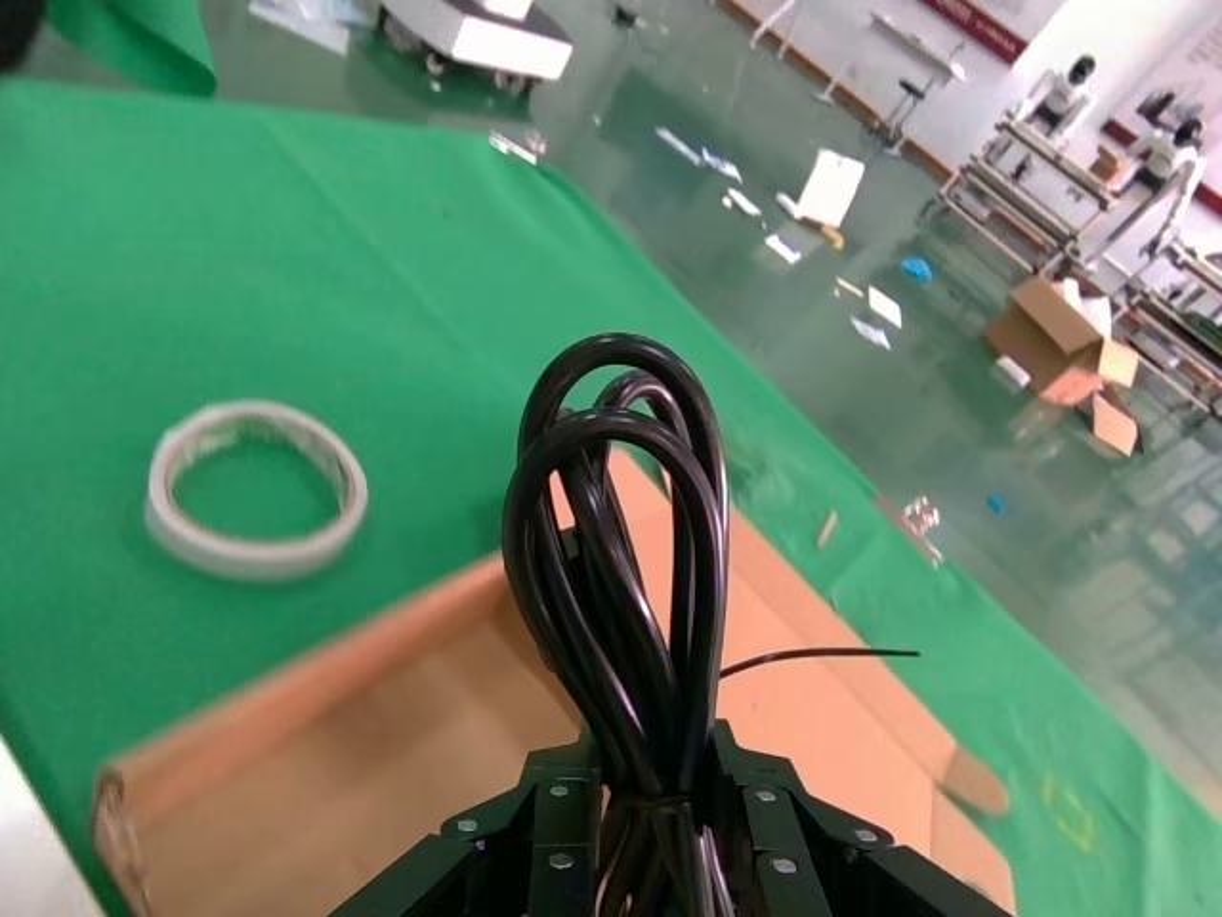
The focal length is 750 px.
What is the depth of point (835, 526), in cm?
57.9
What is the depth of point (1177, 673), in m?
2.766
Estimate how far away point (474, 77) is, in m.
2.933
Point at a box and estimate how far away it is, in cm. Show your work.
Pixel: (1041, 333)
Edge pixels: (1007, 307), (1102, 387)
Span in the image = √((1102 − 1007)² + (387 − 307)²) = 124 px
True span ≈ 61.0 cm
Distance = focal length × true span / span in the image = 750 × 61.0 / 124 = 369.0 cm
